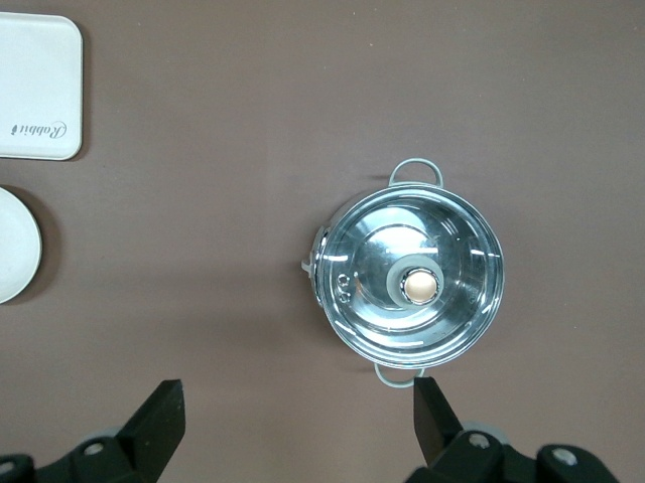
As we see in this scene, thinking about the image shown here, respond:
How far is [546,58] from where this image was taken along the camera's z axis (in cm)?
61.0

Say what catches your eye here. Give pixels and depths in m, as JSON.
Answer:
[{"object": "steel pot", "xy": [412, 288], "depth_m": 0.457}, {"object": "tray", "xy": [35, 85], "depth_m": 0.610}]

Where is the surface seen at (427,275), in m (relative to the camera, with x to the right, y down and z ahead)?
(0.121, 0.038, 0.458)

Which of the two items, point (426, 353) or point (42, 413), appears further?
point (42, 413)

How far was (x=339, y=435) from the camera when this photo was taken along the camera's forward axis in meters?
0.656

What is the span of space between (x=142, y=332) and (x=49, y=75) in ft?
1.426

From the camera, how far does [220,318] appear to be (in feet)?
2.105

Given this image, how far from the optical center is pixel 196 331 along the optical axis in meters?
0.643

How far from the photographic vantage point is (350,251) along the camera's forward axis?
0.580m

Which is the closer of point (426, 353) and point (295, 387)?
point (426, 353)

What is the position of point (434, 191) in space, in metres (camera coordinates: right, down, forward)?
(0.144, -0.068, 0.511)

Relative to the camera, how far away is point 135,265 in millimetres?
636

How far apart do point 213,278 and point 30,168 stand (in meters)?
0.343

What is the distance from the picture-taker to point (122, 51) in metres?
0.611

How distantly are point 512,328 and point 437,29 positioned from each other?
49.7 cm

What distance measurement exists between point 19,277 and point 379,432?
0.642 m

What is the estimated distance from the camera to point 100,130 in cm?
61.9

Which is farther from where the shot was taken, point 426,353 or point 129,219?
point 129,219
